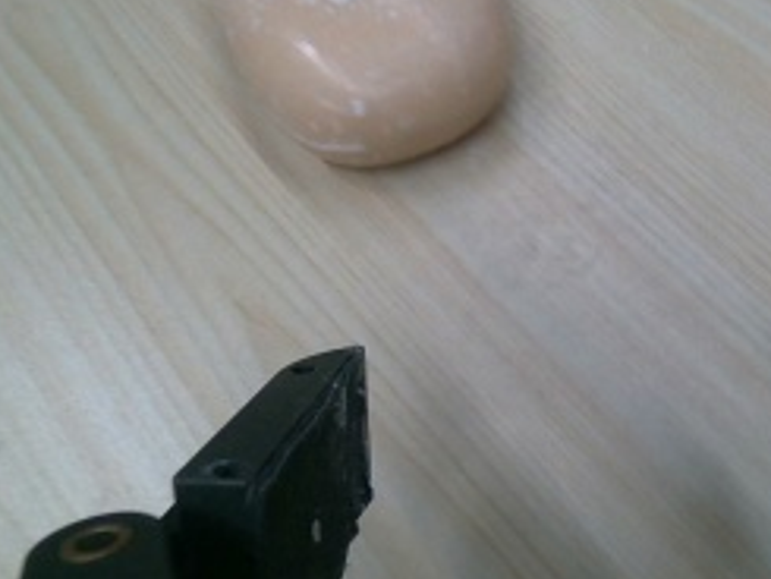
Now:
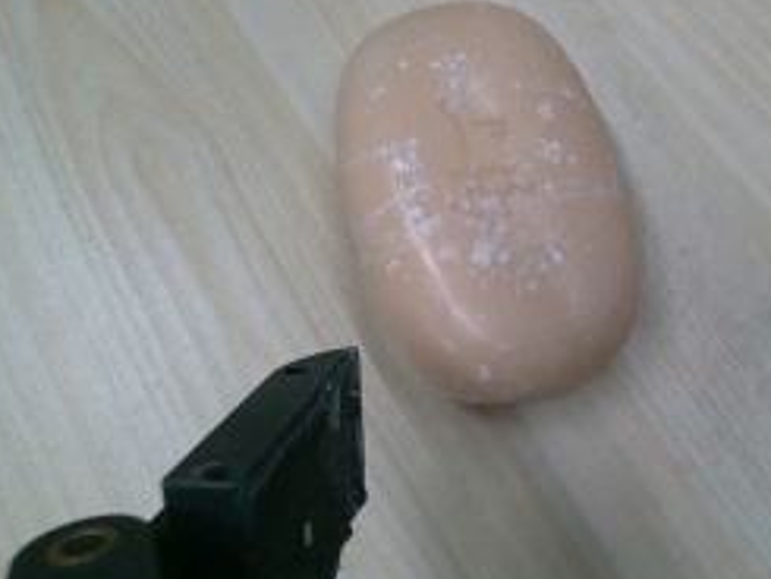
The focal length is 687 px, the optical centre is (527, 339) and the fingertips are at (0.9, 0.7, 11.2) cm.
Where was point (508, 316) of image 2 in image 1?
[372, 43]
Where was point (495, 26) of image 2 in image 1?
out of view
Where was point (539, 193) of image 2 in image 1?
out of view
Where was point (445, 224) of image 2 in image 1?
out of view
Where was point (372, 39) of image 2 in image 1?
out of view
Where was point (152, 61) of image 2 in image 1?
out of view
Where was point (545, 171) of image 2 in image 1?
out of view
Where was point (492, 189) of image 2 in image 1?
out of view
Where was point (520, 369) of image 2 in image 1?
[393, 97]
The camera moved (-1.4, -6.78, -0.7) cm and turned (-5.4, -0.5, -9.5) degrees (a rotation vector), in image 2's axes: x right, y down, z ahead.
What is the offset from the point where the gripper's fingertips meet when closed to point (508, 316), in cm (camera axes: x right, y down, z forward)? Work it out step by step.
Same point in image 1: (372, 43)
Lens distortion: small
Corrected for the turn = (372, 43) rotated by (5.4, 0.5, 9.5) degrees = (430, -59)
Shift in y = -59 − 316 = -375 px
Pixels from centre = -59 − 339 = -398 px
Depth = (focal length × move down − pixels from centre × move ahead) / shift = (687 × (-6.78) − (-398) × (-0.7)) / (-375) = (-4657.86 − 278.6) / (-375) = -4936.46 / (-375) = 13.2 cm
Right of the camera = (x − centre x) × depth / focal length = (508 − 527) × 13.2 / 687 = -0.4 cm
Down from the camera = (y − centre y) × depth / focal length = (316 − 339) × 13.2 / 687 = -0.4 cm
From the fingertips = (right, down, depth) − fingertips = (-0.4, -0.4, 13.2) − (0.9, 0.7, 11.2) = (-1.3, -1.1, 2.0) cm
Between the fingers? no
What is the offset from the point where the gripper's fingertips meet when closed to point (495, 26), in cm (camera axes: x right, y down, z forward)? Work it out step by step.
Same point in image 1: out of view, so can't triangulate
Estimated depth ≈ 14.9 cm
Right of the camera = (x − centre x) × depth / focal length = (495 − 527) × 14.9 / 687 = -0.7 cm
Down from the camera = (y − centre y) × depth / focal length = (26 − 339) × 14.9 / 687 = -6.8 cm
From the fingertips = (right, down, depth) − fingertips = (-0.7, -6.8, 14.9) − (0.9, 0.7, 11.2) = (-1.6, -7.5, 3.7) cm
Between the fingers? no
